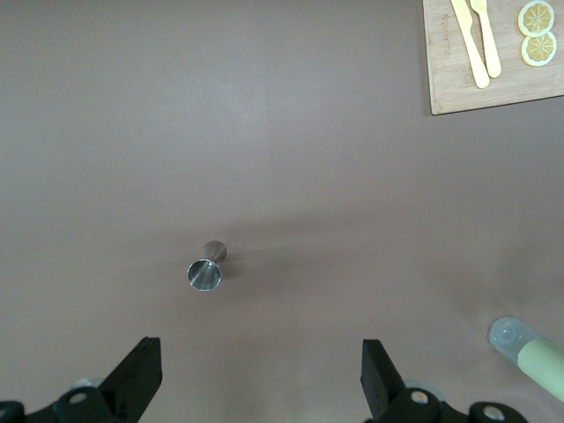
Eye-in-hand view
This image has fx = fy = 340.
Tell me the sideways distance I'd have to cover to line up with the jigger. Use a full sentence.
To line the gripper up with the jigger, it needs to move 0.108 meters left.
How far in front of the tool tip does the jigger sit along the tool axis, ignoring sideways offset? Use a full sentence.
Moving straight along its axis, the tool tip reaches the level of the jigger after 0.334 meters.
